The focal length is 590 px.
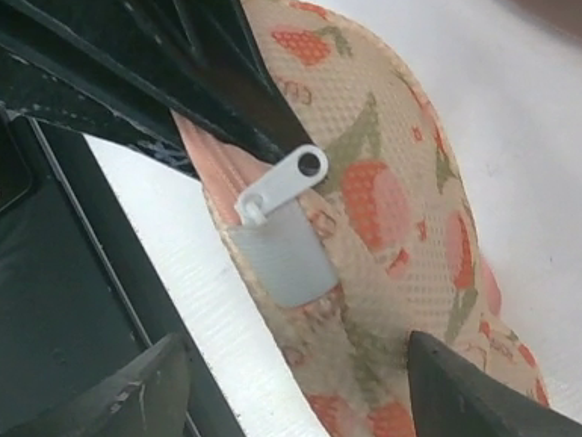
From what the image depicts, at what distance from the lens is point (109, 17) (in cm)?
11.2

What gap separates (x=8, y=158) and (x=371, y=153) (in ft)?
1.298

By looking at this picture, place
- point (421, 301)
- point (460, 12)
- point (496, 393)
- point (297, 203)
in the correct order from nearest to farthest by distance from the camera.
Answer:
point (496, 393)
point (297, 203)
point (421, 301)
point (460, 12)

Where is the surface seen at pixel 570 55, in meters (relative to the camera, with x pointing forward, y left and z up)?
(0.380, -0.177, 0.103)

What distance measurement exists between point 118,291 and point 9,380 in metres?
0.107

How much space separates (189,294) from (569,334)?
0.815 feet

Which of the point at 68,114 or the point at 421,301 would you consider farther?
the point at 421,301

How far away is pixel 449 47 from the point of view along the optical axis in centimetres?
40.2

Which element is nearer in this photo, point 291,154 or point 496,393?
point 496,393

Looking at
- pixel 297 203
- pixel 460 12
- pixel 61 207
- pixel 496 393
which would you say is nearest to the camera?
pixel 496 393

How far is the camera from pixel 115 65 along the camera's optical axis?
4.61 inches

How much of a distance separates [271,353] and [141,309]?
0.105m

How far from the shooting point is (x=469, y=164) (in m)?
0.382

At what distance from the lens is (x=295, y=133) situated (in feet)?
0.450

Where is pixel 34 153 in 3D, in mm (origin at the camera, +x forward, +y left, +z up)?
(471, 201, 50)

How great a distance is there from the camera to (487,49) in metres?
0.395

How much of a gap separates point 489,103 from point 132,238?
266 millimetres

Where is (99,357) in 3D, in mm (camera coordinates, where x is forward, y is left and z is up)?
(418, 138, -100)

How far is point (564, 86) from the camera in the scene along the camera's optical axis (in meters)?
0.377

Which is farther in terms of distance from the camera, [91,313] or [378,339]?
[91,313]

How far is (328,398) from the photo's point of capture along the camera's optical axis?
0.477 ft

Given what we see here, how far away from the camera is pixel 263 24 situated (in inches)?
6.20
